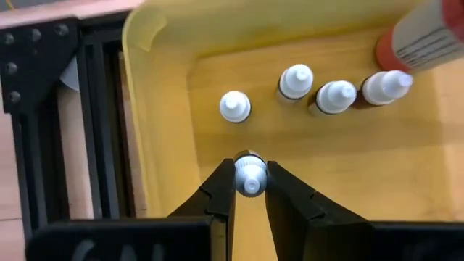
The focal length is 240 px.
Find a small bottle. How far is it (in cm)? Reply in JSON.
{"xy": [295, 82], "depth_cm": 12.2}
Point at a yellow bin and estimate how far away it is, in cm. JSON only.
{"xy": [210, 47], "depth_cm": 15.9}
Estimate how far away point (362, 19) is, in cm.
15.2
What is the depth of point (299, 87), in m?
0.123
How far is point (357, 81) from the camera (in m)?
0.160
